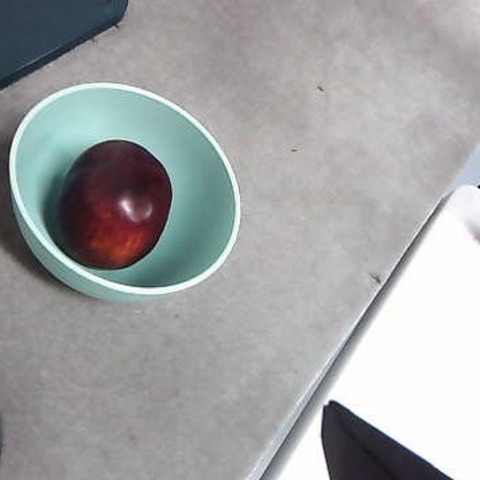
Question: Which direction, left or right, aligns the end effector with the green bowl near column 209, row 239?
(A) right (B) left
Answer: A

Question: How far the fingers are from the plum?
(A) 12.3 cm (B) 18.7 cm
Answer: B

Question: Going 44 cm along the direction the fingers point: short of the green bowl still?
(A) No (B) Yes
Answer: A

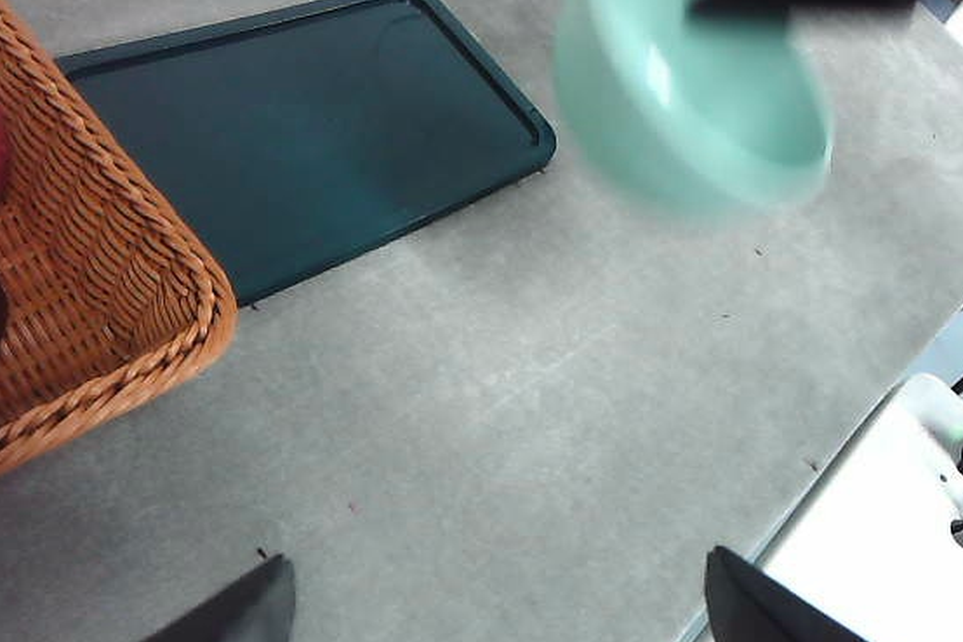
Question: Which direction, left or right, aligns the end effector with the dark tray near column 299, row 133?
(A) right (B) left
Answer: B

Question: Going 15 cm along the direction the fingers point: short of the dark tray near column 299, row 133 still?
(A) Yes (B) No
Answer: A

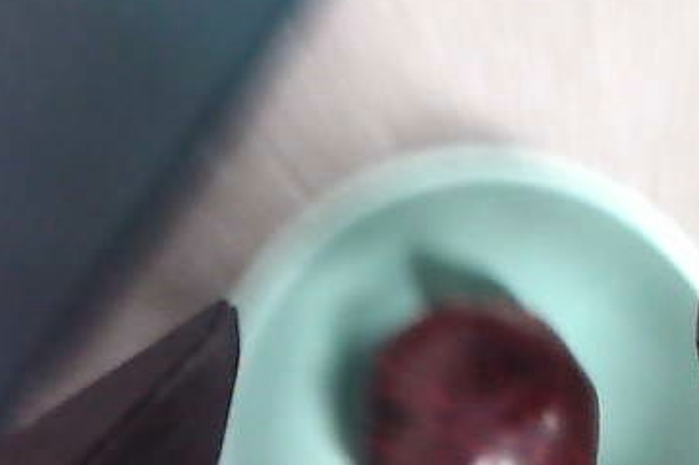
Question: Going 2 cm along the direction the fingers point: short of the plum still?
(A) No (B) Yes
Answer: B

